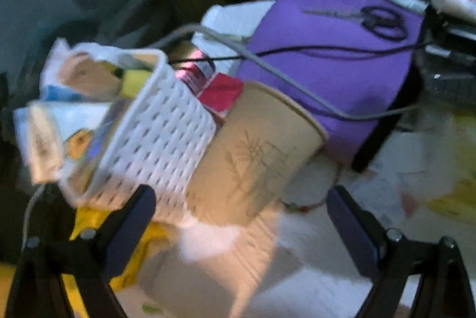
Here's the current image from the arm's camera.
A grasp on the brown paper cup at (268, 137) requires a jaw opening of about 5.6 centimetres.
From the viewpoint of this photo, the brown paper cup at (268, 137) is 12.8 centimetres away.
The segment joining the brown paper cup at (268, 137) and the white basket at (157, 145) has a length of 6.7 centimetres.
